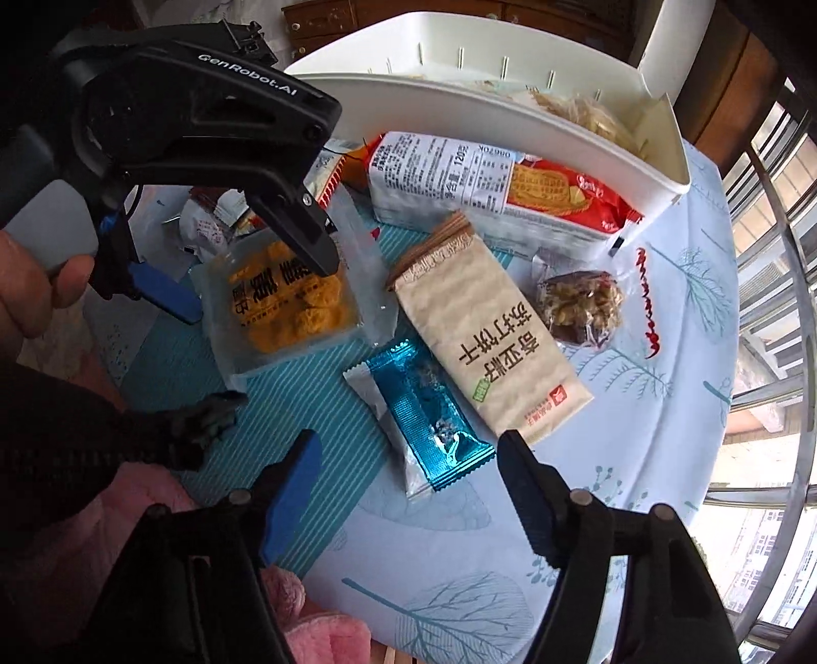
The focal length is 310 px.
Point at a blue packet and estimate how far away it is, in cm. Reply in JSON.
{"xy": [401, 383], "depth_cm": 16.3}
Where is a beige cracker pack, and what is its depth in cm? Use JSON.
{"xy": [458, 296], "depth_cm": 15.5}
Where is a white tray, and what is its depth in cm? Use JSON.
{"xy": [443, 102], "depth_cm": 14.6}
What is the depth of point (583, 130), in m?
0.117
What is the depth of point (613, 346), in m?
0.174
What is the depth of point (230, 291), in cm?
16.4
